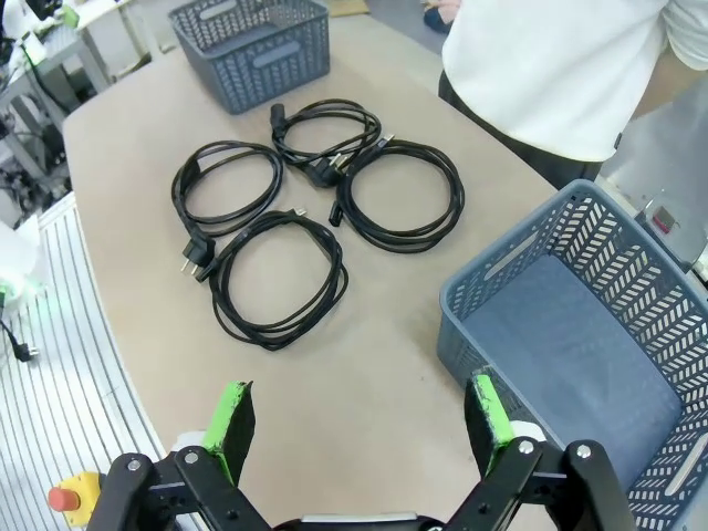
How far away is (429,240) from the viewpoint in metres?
0.46

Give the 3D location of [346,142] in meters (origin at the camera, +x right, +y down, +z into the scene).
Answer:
(-0.011, -0.179, 0.523)

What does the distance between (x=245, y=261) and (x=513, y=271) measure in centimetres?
31.8

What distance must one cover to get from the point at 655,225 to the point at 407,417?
112.9 centimetres

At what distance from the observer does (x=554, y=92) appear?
1.545ft

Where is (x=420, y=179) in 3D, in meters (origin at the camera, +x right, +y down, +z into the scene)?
(0.089, -0.127, 0.526)

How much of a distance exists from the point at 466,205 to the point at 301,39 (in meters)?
0.37

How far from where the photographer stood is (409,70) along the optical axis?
2161 mm

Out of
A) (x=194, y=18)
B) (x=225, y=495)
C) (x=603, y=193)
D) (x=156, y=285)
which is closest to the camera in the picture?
(x=225, y=495)

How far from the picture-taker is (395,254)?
1.555ft

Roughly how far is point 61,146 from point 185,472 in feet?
7.98

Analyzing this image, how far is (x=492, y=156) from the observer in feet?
1.78

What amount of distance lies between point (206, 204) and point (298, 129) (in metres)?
0.18

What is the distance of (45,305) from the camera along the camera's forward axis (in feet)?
2.10

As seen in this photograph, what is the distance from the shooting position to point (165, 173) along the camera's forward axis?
57.0 centimetres

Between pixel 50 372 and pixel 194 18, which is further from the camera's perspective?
pixel 194 18

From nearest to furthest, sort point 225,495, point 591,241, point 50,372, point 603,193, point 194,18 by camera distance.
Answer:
1. point 225,495
2. point 603,193
3. point 591,241
4. point 50,372
5. point 194,18

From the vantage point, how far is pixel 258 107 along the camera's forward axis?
625mm

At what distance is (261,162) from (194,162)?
101mm

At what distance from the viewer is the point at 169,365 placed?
0.42m

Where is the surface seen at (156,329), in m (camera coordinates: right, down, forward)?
(-0.242, 0.067, 0.447)

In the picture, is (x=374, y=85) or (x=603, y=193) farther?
(x=374, y=85)

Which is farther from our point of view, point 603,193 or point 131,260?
point 131,260
